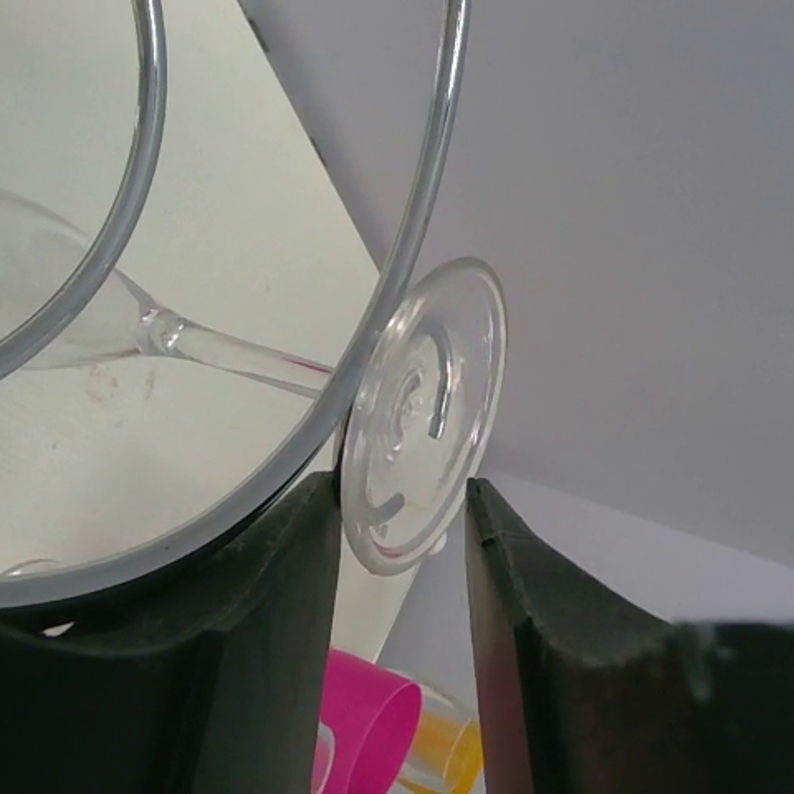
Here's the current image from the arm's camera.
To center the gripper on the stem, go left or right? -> left
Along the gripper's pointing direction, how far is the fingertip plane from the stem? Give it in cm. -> 20.4 cm
